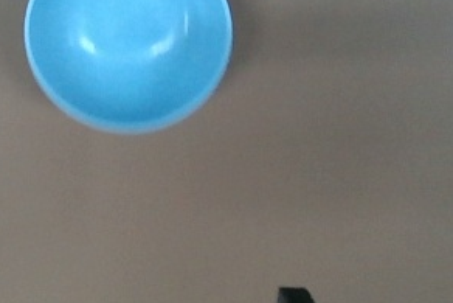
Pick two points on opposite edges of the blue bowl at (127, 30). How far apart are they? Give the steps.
Actual size ≈ 13.7 cm
Edge pixels: (25, 32), (231, 32)
Size in the image = 231 - 25 = 206 px
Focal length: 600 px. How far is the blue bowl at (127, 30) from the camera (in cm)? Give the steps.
Distance = focal length × actual size / size in the image = 600 × 13.7 / 206 = 39.9 cm
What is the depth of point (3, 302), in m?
0.546
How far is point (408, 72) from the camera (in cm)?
46.4
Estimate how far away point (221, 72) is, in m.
0.408
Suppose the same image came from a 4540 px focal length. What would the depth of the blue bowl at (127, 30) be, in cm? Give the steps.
Distance = focal length × actual size / size in the image = 4540 × 13.7 / 206 = 301.9 cm
